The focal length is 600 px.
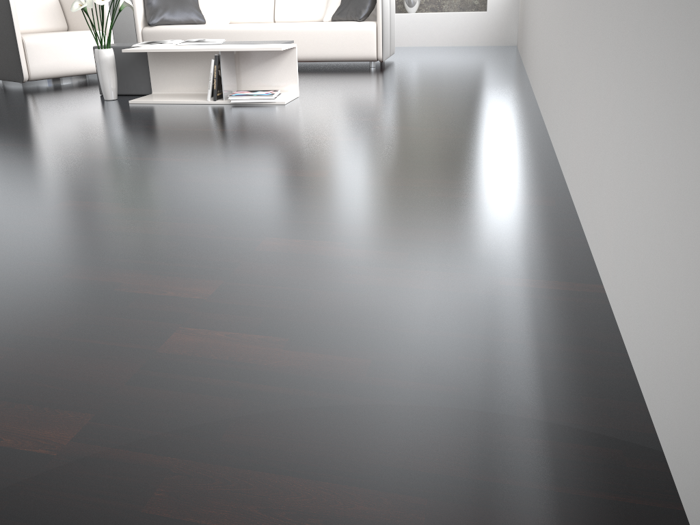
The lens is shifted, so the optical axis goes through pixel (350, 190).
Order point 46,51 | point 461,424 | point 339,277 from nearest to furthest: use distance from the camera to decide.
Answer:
point 461,424, point 339,277, point 46,51

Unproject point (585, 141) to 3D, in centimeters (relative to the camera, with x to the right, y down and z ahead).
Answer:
(59, -12, 150)

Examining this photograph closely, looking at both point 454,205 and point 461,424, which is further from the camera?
point 454,205

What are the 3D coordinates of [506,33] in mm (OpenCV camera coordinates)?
(1814, -1825, 6990)

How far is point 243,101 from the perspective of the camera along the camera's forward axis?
3423 mm

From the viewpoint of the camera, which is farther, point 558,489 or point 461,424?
point 461,424

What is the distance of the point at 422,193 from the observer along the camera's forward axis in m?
1.79

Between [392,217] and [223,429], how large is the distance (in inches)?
34.0

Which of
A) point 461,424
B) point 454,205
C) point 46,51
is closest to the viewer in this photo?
point 461,424

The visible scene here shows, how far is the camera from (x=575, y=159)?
1675 millimetres

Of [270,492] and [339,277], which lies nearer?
[270,492]

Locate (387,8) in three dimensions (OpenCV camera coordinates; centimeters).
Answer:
(33, -157, 520)

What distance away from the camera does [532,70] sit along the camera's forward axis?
148 inches

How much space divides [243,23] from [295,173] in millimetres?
3673

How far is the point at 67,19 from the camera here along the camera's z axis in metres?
5.04

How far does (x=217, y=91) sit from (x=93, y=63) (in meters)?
1.77

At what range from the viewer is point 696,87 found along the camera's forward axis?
69cm

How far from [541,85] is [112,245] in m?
2.30

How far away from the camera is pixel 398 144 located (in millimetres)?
2393

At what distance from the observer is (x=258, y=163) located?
7.11 ft

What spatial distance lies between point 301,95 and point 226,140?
4.12ft

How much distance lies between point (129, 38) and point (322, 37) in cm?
415

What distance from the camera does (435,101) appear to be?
11.1ft
